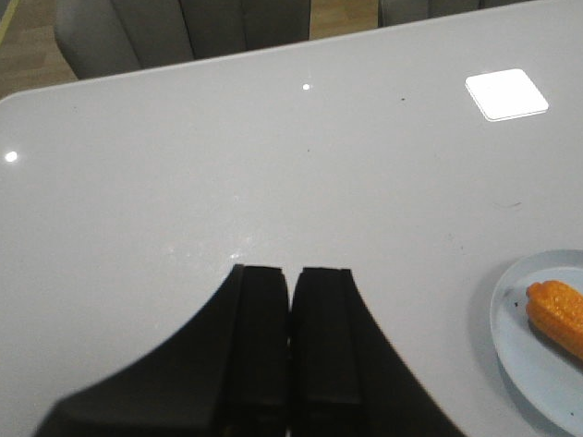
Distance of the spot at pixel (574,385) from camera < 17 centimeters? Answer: no
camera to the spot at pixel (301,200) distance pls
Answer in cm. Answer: ~56.4 centimeters
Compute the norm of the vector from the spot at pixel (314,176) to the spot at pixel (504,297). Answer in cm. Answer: ~26.0 centimeters
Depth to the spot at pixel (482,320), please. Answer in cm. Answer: ~45.2 centimeters
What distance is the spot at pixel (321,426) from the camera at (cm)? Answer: ~7.2 centimeters
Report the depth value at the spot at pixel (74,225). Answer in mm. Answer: ~576 millimeters
